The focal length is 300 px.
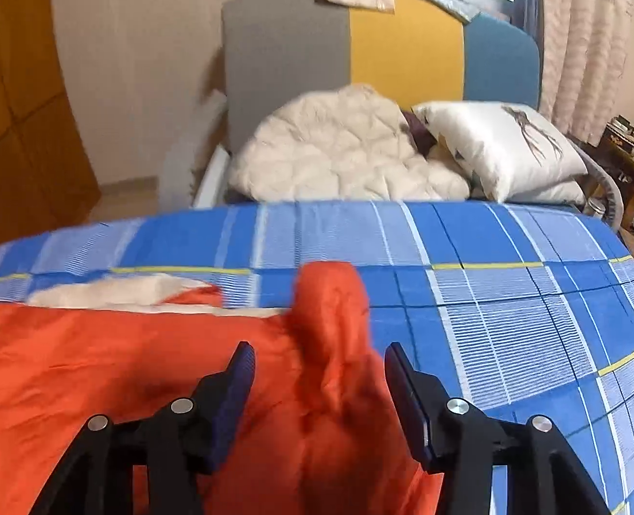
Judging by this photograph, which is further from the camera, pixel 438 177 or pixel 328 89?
pixel 328 89

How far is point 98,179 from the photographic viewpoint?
1.296 metres

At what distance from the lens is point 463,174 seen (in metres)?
0.619

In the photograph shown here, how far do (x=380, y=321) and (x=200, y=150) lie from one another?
0.517 metres

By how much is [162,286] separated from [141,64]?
50.03 inches

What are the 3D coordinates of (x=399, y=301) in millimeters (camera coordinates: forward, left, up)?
(267, -76, -40)

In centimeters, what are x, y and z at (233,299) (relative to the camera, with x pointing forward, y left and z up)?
(26.4, 7.6, -3.8)

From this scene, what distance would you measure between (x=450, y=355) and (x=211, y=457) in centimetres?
22.2

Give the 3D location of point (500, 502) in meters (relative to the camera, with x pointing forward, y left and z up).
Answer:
(0.133, -0.137, -0.180)

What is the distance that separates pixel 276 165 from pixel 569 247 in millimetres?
564

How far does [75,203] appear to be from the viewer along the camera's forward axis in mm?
1125

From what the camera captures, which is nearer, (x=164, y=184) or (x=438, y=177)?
(x=164, y=184)

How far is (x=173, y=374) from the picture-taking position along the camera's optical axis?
146 millimetres

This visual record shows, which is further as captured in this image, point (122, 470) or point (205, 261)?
point (205, 261)

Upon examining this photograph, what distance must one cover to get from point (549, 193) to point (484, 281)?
0.668 m

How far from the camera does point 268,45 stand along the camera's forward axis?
0.717 meters

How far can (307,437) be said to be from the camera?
133 millimetres

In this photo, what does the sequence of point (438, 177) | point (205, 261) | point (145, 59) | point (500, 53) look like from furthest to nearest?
1. point (145, 59)
2. point (500, 53)
3. point (438, 177)
4. point (205, 261)

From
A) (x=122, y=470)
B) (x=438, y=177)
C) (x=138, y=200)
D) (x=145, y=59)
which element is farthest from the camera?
(x=138, y=200)

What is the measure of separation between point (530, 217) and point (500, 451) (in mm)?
434

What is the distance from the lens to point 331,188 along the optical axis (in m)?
0.580

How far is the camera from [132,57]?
2.932 ft

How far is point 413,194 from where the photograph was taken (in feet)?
1.752
